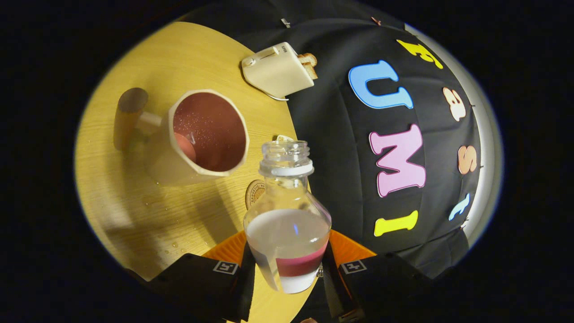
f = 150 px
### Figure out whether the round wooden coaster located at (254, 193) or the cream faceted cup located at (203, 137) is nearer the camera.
The cream faceted cup

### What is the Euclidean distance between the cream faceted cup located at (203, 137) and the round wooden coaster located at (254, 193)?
15.4 cm

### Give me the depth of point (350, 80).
54.3 cm

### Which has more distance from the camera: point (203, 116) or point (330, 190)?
Point (330, 190)

